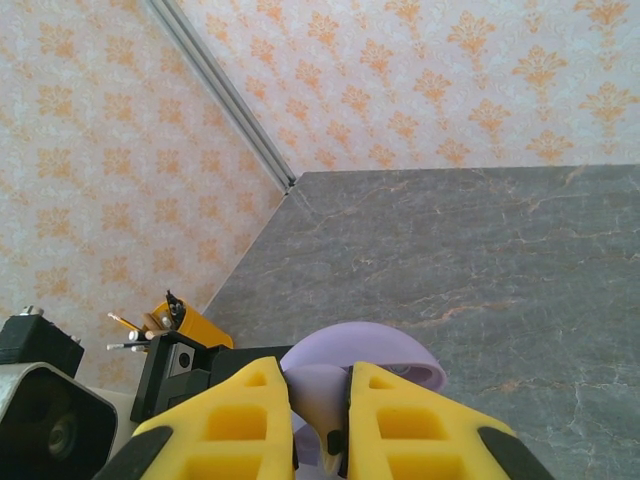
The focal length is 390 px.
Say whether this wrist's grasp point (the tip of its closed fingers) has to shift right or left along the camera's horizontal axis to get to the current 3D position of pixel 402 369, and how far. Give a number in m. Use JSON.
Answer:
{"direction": "right", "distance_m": 0.020}

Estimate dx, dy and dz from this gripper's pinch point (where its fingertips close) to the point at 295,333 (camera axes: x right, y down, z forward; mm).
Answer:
(-44, 114, 509)

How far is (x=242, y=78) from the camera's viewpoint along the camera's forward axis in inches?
30.64

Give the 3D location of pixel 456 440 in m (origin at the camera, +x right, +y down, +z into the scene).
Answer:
(0.021, 0.032, 0.060)

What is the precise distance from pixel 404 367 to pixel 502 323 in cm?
40.9

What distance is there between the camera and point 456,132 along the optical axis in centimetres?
62.2

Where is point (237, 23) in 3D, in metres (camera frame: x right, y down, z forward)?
(-0.150, -0.369, 0.672)

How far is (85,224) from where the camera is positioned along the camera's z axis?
0.65m

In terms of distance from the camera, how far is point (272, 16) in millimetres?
625

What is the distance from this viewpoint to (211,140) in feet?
2.68

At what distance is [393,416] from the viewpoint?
0.231 feet

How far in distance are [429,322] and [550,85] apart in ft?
1.12

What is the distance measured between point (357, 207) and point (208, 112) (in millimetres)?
369

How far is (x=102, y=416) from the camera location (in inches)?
4.21

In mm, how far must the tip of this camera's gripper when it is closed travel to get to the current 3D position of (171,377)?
83

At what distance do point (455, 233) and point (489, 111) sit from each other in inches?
7.23

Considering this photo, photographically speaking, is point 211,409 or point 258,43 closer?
point 211,409

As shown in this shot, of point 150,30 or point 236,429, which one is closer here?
point 236,429

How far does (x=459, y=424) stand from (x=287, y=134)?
2.723ft

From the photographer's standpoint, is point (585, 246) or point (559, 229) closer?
point (585, 246)

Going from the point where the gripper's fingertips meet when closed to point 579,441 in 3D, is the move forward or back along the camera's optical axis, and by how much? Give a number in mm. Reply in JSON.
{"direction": "forward", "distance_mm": 259}

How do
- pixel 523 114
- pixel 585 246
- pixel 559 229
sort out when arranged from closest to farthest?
1. pixel 585 246
2. pixel 559 229
3. pixel 523 114

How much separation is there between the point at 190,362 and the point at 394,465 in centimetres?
13.0

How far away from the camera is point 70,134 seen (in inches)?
24.61

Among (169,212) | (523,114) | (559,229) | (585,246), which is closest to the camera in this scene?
(585,246)

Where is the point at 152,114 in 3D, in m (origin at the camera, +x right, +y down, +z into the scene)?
(-0.318, -0.227, 0.721)

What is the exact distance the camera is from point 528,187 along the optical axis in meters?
0.57
